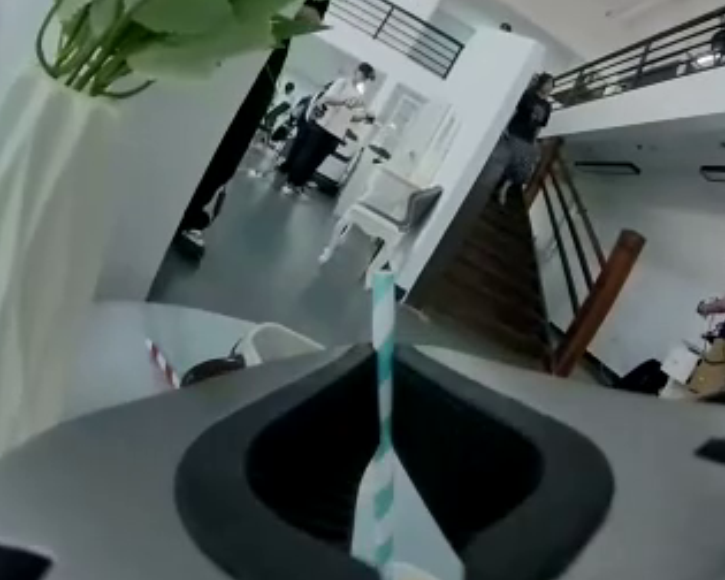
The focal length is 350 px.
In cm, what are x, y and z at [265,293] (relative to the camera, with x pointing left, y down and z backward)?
(45.3, 2.6, -165.9)

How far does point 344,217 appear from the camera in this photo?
7.277ft

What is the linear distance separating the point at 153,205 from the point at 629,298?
4.08m

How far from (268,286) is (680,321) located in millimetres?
3406

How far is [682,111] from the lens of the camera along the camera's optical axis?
1885 mm

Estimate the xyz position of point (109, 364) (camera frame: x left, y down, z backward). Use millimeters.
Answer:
(202, 72, -262)

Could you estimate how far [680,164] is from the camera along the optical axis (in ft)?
8.56

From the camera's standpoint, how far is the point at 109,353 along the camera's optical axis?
27.1cm

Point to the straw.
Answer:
(380, 307)

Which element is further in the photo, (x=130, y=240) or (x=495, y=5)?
(x=495, y=5)

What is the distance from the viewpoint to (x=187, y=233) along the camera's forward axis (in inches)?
57.51

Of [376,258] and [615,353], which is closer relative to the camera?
[376,258]

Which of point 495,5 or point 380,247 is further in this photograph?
point 495,5

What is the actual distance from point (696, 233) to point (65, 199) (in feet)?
13.26

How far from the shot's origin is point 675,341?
255.7 centimetres

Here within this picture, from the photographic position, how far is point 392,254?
253.5cm

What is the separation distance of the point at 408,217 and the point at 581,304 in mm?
1639

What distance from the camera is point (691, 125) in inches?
75.89
